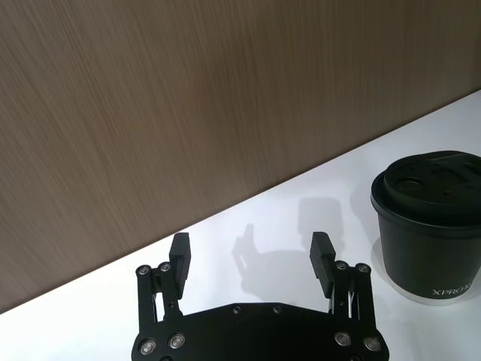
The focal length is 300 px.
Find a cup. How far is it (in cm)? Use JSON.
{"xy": [436, 226], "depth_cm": 18.4}
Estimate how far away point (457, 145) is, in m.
0.433
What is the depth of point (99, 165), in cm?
32.3
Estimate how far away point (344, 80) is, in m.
0.438
